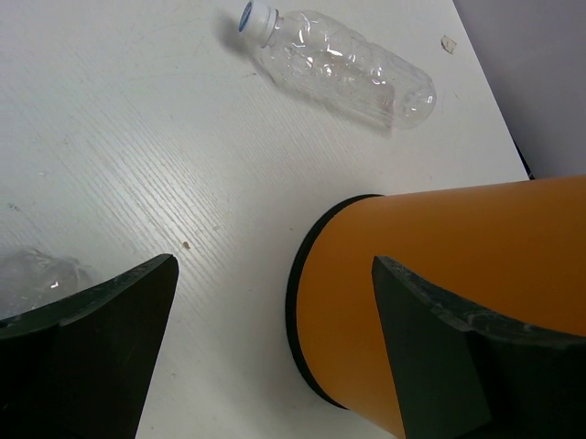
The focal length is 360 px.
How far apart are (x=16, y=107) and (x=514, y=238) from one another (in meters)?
0.319

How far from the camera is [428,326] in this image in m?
0.094

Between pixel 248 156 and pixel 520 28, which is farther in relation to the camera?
pixel 520 28

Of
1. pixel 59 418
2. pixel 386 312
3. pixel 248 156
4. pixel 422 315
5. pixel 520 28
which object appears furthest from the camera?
pixel 520 28

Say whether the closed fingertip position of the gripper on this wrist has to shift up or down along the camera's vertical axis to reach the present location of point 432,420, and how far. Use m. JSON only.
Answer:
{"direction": "down", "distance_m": 0.034}

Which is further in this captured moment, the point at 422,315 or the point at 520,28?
the point at 520,28

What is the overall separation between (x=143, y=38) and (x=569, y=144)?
602 millimetres

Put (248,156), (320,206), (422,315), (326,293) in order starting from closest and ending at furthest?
1. (422,315)
2. (326,293)
3. (248,156)
4. (320,206)

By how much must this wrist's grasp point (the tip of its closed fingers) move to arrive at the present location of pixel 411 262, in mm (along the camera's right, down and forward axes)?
(88, 10, 87)

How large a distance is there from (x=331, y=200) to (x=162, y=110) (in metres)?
0.182

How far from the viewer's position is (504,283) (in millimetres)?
181

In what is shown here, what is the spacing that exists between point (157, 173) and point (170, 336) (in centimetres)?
13.0

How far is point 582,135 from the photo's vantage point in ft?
1.706

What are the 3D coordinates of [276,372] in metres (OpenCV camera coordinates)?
(-0.009, 0.139, 0.333)

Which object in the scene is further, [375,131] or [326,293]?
[375,131]

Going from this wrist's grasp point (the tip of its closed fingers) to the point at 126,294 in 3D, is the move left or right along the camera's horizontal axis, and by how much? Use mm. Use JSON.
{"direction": "left", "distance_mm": 42}

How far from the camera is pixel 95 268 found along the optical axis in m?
0.260

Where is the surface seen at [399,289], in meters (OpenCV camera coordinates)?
(0.037, 0.022, 0.116)

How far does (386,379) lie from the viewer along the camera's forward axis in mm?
236

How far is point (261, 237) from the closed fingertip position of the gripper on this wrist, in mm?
181

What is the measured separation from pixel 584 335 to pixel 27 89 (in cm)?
34.5

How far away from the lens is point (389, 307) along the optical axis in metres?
0.129

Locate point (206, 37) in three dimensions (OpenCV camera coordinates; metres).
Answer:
(-0.069, -0.161, 0.308)

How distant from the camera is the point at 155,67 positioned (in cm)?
28.6

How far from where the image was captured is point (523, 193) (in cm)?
21.0

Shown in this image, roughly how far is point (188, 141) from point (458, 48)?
0.407 meters

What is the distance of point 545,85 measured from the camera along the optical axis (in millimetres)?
506
